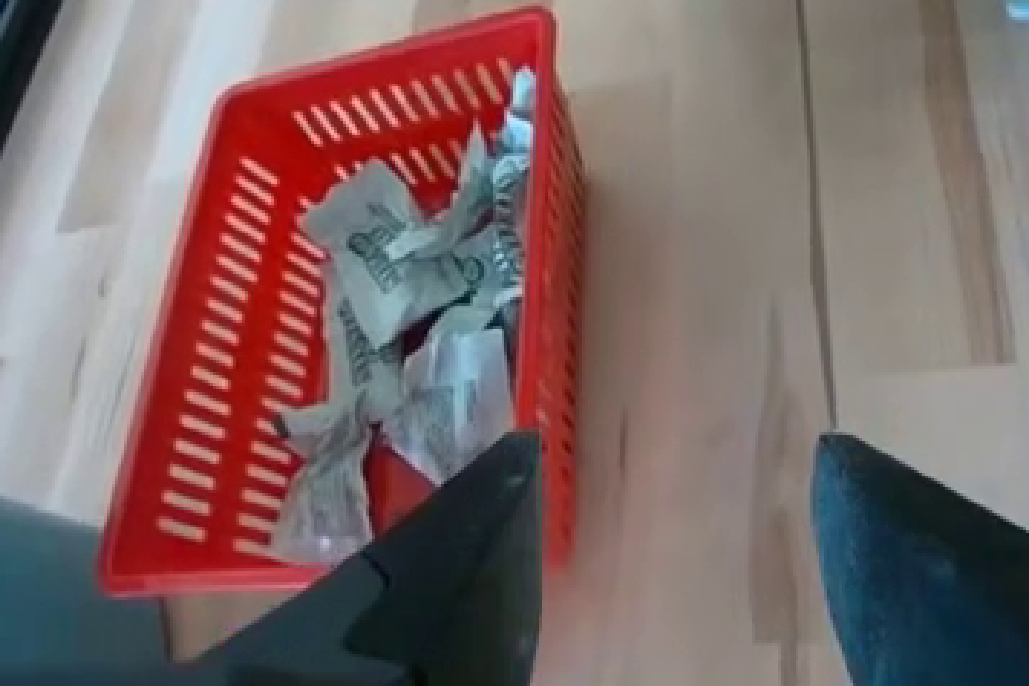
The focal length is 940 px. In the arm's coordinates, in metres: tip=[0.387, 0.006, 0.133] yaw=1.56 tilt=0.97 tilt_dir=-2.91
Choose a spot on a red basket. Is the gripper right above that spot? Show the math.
Red basket: at (393, 102)
Going straight down, the gripper lands at: (825, 683)
Error right in the image ≈ -0.101 m
Error up in the image ≈ 0.162 m
Image right, in the arm's axes = (cos(yaw), sin(yaw)) = (cos(1.56), sin(1.56)) = (0.011, 1.000)
Image up, in the arm's axes = (-sin(yaw), cos(yaw)) = (-1.000, 0.011)
Move = error right × image right + error up × image up = -0.101 × (0.011, 1.000) + 0.162 × (-1.000, 0.011) = (-0.163, -0.099) m
Goal = tip + move = (0.387, 0.006) + (-0.163, -0.099) = (0.224, -0.093) m
Distance to move = √((-0.163)² + (-0.099)²) = 0.191 m
Lined up (within 0.02 m)? 0.191 ≥ 0.02, so no
